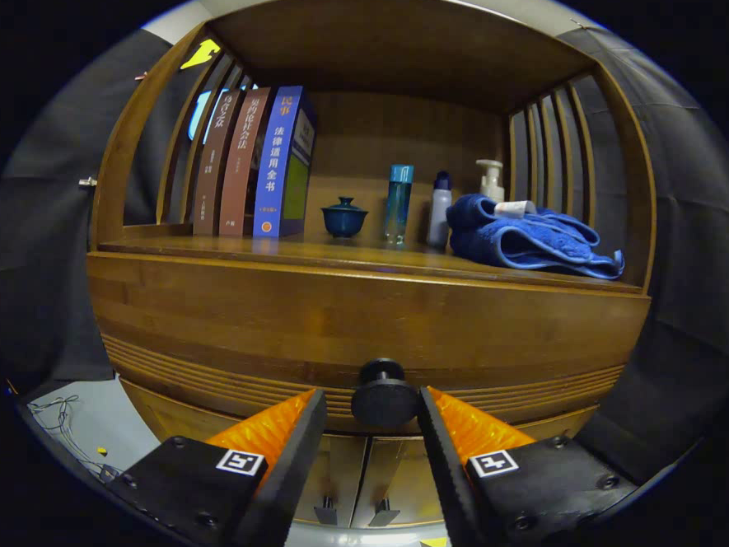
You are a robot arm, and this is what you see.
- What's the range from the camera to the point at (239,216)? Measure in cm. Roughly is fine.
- 34 centimetres
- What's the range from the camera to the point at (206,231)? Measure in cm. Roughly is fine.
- 33 centimetres
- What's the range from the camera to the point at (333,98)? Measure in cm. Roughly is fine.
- 45 centimetres
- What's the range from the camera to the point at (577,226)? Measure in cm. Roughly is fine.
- 23 centimetres
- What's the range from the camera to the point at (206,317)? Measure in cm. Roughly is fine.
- 16 centimetres
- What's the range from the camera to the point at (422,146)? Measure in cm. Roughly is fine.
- 47 centimetres
